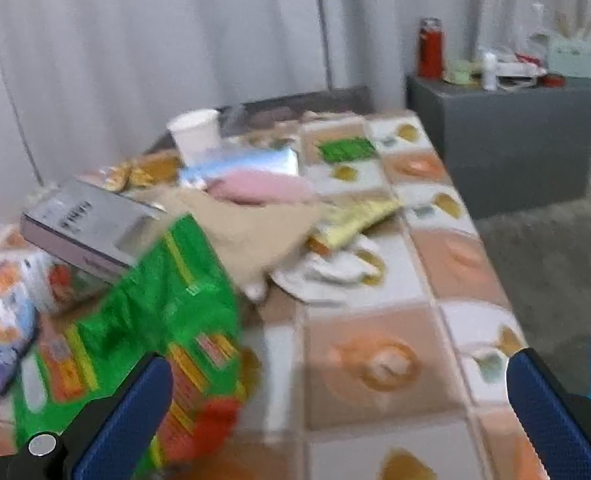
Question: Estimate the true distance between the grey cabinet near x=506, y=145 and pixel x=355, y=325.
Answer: 98.5 cm

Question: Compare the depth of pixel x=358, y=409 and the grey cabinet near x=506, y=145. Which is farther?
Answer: the grey cabinet near x=506, y=145

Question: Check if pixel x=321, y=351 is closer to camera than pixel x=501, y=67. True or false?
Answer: true

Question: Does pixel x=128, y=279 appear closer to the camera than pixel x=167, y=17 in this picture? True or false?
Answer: true

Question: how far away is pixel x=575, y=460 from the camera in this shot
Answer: 5.9 cm

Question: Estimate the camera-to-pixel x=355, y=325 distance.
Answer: 28.0 cm

